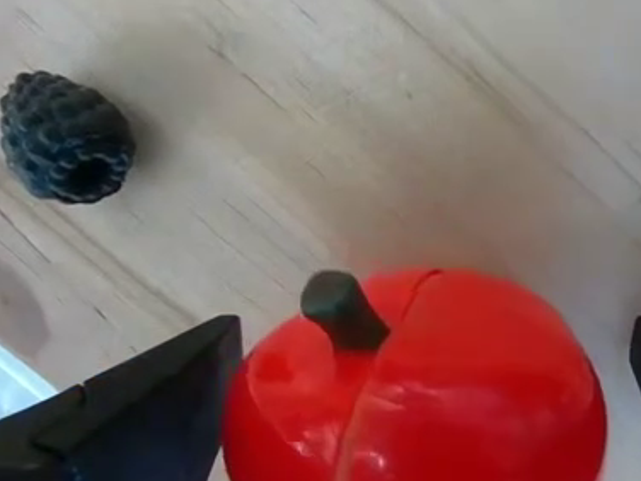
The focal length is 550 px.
Measured from the fingertips, the red toy apple at column 416, row 420 is 39 mm away.
